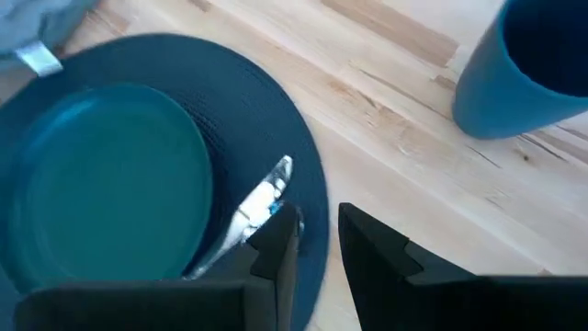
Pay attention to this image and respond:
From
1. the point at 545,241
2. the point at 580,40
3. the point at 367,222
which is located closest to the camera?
the point at 367,222

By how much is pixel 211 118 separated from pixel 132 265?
148 millimetres

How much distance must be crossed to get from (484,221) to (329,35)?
213mm

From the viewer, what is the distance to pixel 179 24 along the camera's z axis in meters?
0.315

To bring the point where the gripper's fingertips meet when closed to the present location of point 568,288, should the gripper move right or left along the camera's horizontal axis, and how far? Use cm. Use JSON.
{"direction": "right", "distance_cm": 2.2}

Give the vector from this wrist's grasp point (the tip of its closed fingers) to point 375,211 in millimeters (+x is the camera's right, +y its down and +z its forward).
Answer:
(58, 19, 135)

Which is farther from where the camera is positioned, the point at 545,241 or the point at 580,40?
the point at 545,241

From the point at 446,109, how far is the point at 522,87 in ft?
0.332

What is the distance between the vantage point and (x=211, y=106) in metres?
0.285

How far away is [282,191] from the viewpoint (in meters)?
0.256

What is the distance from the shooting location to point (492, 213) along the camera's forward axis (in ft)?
0.760

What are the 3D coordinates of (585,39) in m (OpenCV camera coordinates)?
(0.182, -0.079, 0.183)

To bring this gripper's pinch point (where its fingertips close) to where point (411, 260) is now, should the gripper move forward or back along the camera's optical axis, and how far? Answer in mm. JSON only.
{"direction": "back", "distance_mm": 45}

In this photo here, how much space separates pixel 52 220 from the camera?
0.280 meters

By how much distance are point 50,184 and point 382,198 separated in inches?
12.36

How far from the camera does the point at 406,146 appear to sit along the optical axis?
25.3 centimetres

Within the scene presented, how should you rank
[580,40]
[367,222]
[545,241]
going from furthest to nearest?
[545,241] > [580,40] > [367,222]

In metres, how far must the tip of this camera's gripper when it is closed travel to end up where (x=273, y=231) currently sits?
0.033

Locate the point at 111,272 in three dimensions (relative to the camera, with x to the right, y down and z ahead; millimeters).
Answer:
(-158, 93, 260)

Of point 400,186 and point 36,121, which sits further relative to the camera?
point 36,121

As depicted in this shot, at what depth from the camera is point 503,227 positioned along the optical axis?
0.228 m

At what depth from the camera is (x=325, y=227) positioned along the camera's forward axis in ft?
0.805

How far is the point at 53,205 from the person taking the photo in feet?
0.928

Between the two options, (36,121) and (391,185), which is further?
(36,121)

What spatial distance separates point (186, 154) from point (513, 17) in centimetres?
26.2

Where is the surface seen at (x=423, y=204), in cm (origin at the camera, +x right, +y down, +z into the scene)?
(10.7, 3.1, 24.1)

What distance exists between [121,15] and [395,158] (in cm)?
32.9
